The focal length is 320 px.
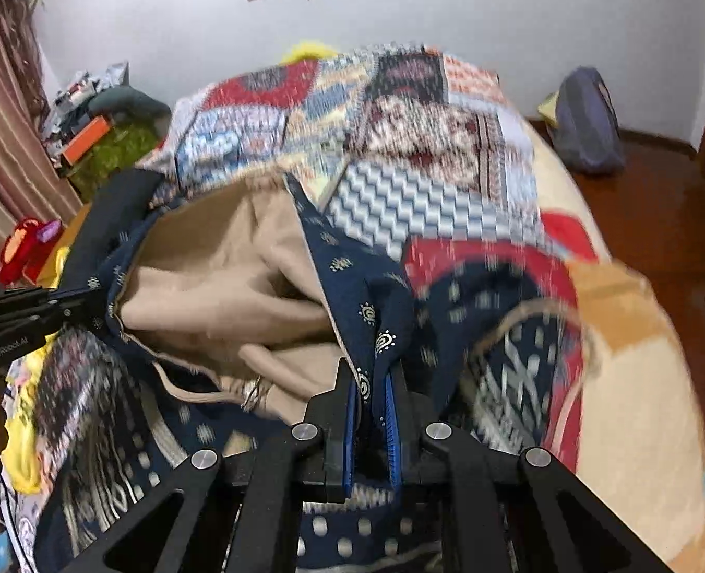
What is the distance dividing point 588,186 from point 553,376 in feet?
3.95

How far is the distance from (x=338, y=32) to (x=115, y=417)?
4.797 feet

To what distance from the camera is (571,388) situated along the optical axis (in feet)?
0.61

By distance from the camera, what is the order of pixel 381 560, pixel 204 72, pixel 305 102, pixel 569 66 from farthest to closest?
pixel 204 72 → pixel 569 66 → pixel 305 102 → pixel 381 560

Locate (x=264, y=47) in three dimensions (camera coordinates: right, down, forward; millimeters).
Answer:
(-406, -1076, 1123)

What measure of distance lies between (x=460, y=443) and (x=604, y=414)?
0.617 ft

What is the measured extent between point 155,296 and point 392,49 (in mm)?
715

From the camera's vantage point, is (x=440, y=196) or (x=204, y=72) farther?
(x=204, y=72)

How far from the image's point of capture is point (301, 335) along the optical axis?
154 mm

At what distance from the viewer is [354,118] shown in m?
0.46

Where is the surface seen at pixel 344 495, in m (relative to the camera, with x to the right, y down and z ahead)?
(-0.002, 0.047, 0.062)

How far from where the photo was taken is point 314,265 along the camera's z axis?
5.29 inches

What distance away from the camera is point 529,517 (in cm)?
4.7

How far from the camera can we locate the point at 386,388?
3.78 inches

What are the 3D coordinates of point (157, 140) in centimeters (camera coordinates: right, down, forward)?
(-114.8, -85.3, 149.4)

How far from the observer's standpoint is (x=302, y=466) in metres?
0.07

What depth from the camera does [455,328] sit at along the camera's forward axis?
18.1 centimetres

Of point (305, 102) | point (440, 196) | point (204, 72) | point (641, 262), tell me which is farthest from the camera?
point (204, 72)

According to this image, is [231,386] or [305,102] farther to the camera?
[305,102]

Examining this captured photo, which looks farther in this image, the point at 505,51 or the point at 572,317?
the point at 505,51

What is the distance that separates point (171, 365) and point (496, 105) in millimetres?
584

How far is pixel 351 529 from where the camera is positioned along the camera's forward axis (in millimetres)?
149

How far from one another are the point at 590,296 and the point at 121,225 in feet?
1.89
